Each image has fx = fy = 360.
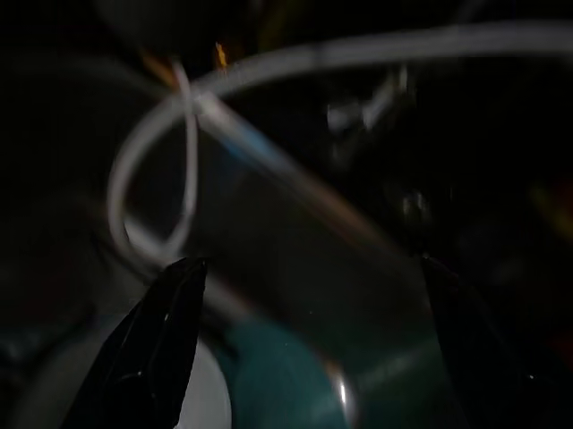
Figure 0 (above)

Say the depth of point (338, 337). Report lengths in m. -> 0.433
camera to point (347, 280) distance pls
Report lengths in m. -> 0.403
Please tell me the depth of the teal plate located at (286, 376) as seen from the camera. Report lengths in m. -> 0.422
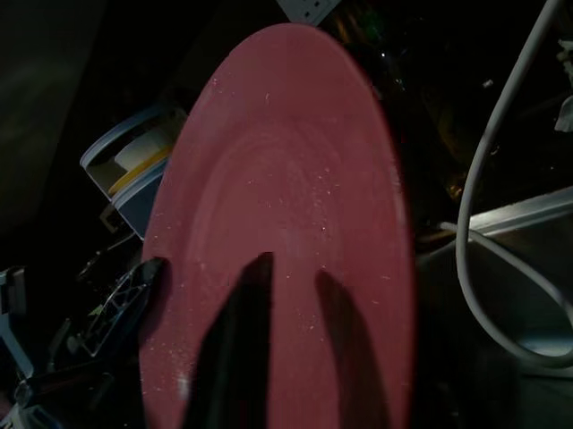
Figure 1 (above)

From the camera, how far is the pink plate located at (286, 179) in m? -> 0.153
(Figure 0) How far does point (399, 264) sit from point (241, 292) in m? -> 0.188
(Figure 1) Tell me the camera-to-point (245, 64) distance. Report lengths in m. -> 0.170
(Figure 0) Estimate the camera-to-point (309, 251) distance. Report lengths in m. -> 0.399
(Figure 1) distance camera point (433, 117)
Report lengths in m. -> 0.436
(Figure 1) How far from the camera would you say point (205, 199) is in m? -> 0.200
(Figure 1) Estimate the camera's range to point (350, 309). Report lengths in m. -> 0.089
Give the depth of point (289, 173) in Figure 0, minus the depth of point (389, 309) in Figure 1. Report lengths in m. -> 0.306
